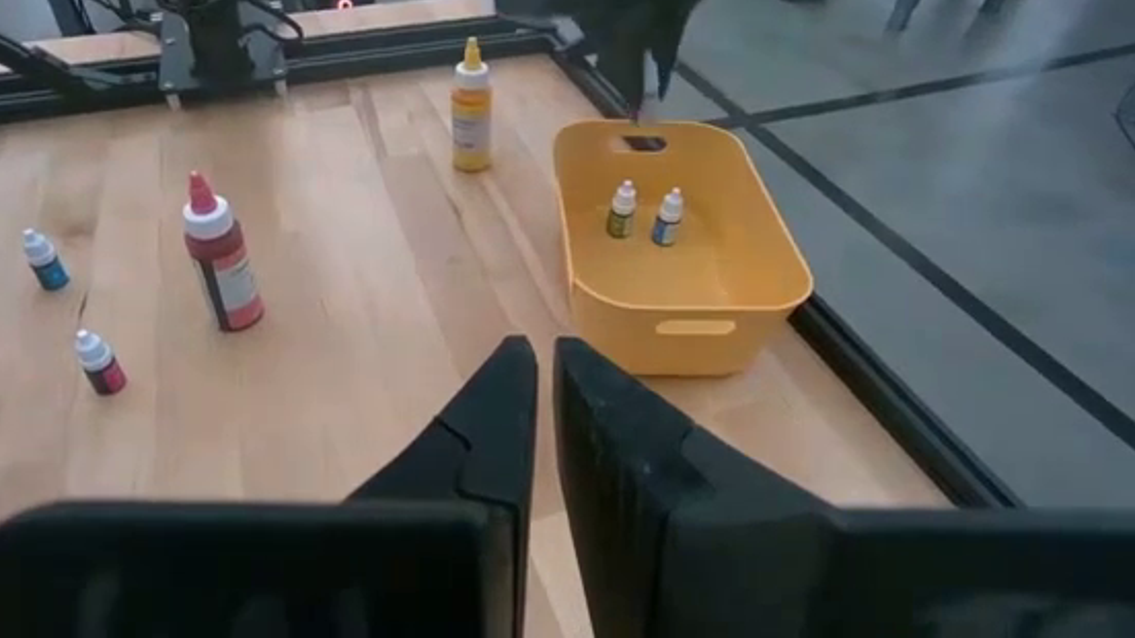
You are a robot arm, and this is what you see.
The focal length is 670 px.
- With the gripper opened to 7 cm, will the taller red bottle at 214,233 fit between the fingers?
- yes
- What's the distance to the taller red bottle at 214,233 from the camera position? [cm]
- 41.0 cm
